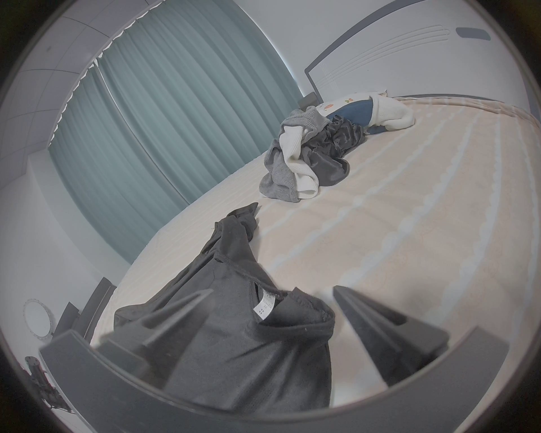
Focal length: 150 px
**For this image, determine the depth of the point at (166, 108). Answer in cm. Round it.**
roughly 107 cm

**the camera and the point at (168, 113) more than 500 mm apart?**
yes

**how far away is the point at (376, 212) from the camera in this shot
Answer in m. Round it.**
roughly 0.16 m

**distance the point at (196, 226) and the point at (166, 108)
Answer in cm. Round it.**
roughly 145 cm

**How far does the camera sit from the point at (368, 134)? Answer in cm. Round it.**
roughly 35 cm

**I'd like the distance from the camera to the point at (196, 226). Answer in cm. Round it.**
roughly 54 cm

